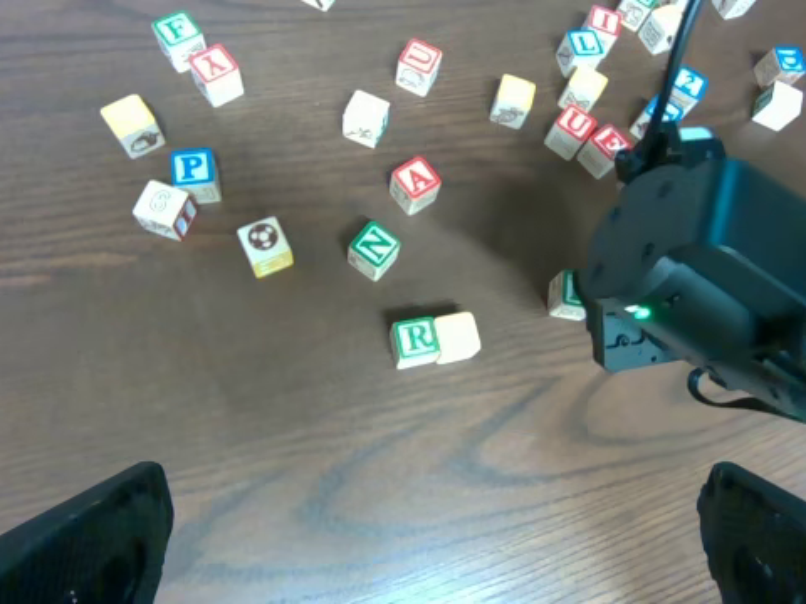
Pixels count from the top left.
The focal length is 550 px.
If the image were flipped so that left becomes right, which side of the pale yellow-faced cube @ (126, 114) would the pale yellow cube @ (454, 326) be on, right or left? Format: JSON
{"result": "left"}

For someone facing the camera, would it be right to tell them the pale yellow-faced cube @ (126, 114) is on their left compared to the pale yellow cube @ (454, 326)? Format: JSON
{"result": "no"}

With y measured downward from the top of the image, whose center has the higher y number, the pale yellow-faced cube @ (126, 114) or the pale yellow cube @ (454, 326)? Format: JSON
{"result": "the pale yellow cube"}

